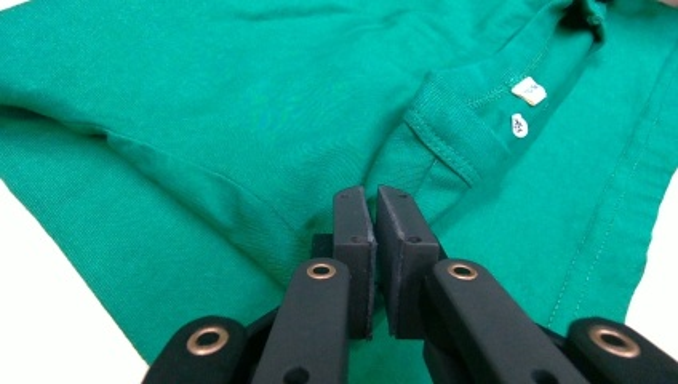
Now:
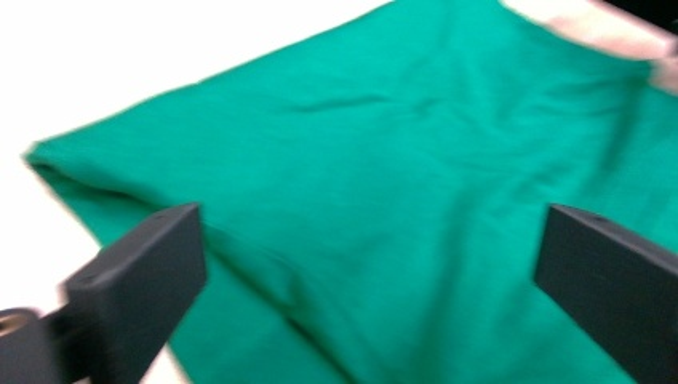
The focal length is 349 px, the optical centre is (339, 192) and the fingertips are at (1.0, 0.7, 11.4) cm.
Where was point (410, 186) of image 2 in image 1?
[373, 97]
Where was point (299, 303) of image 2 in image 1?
[241, 222]
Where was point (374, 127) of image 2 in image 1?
[333, 37]
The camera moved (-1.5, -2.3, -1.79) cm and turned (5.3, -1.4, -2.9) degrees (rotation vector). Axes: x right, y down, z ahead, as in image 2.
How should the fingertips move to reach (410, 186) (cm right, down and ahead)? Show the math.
Match in image 1: (373, 97)
Lens distortion: small
Without the rotation = (373, 97) rotated by (-5.3, 1.4, 2.9) degrees = (385, 133)
Parallax in y = 133 - 186 = -53 px
Pixels from centre = 133 - 192 = -59 px
Depth = (focal length * move down - pixels from centre * move ahead) / parallax = (349 * (-2.3) - (-59) * (-1.79)) / (-53) = (-802.7 - 105.61) / (-53) = -908.31 / (-53) = 17.1 cm
Right of the camera = (x - centre x) * depth / focal length = (410 - 339) * 17.1 / 349 = 3.5 cm
Down from the camera = (y - centre y) * depth / focal length = (186 - 192) * 17.1 / 349 = -0.3 cm
From the fingertips = (right, down, depth) - fingertips = (3.5, -0.3, 17.1) - (1.0, 0.7, 11.4) = (2.5, -1.0, 5.7) cm
Would the fingertips close on that exact spot? no
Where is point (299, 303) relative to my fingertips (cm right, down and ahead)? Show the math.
Match in image 1: (241, 222)
Lens distortion: small
Without the rotation = (241, 222) rotated by (-5.3, 1.4, 2.9) degrees = (247, 250)
Parallax in y = 250 - 303 = -53 px
Pixels from centre = 250 - 192 = 58 px
Depth = (focal length * move down - pixels from centre * move ahead) / parallax = (349 * (-2.3) - 58 * (-1.79)) / (-53) = (-802.7 - (-103.82)) / (-53) = -698.88 / (-53) = 13.2 cm
Right of the camera = (x - centre x) * depth / focal length = (299 - 339) * 13.2 / 349 = -1.5 cm
Down from the camera = (y - centre y) * depth / focal length = (303 - 192) * 13.2 / 349 = 4.2 cm
From the fingertips = (right, down, depth) - fingertips = (-1.5, 4.2, 13.2) - (1.0, 0.7, 11.4) = (-2.5, 3.5, 1.8) cm
Would the fingertips close on that exact spot? no
